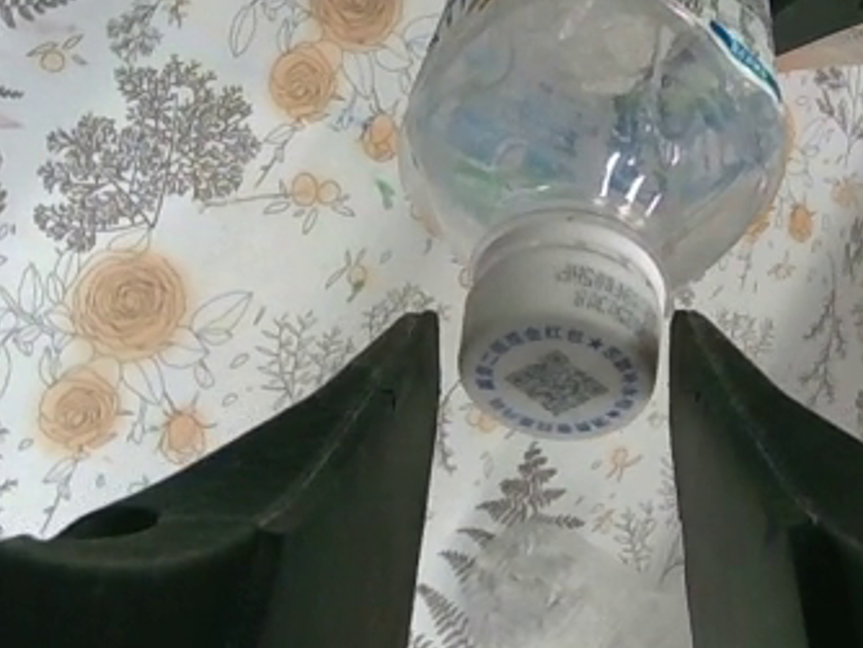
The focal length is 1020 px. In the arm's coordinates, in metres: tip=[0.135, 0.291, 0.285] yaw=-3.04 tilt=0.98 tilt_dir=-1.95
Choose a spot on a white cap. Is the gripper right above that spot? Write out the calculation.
White cap: at (564, 316)
Going straight down, the gripper lands at: (552, 335)
Gap right in the picture ~ -0.004 m
Gap up in the picture ~ 0.004 m
Picture right, in the arm's axes = (cos(yaw), sin(yaw)) = (cos(-3.04), sin(-3.04)) = (-0.995, -0.101)
Picture up, in the arm's axes = (-sin(yaw), cos(yaw)) = (0.101, -0.995)
Move = gap right * picture right + gap up * picture up = -0.004 * (-0.995, -0.101) + 0.004 * (0.101, -0.995) = (0.004, -0.004) m
Target = tip + move = (0.135, 0.291) + (0.004, -0.004) = (0.139, 0.287) m
Distance to move = sqrt(0.004**2 + (-0.004)**2) = 0.006 m
Lined up (within 0.02 m)? 0.006 < 0.02, so yes
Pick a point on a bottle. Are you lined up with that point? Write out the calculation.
Bottle: at (592, 135)
Going straight down, the gripper lands at: (552, 335)
Gap right in the picture ~ 0.015 m
Gap up in the picture ~ 0.031 m
Picture right, in the arm's axes = (cos(yaw), sin(yaw)) = (cos(-3.04), sin(-3.04)) = (-0.995, -0.101)
Picture up, in the arm's axes = (-sin(yaw), cos(yaw)) = (0.101, -0.995)
Move = gap right * picture right + gap up * picture up = 0.015 * (-0.995, -0.101) + 0.031 * (0.101, -0.995) = (-0.012, -0.032) m
Target = tip + move = (0.135, 0.291) + (-0.012, -0.032) = (0.123, 0.259) m
Distance to move = sqrt((-0.012)**2 + (-0.032)**2) = 0.034 m
Lined up (within 0.02 m)? 0.034 >= 0.02, so no
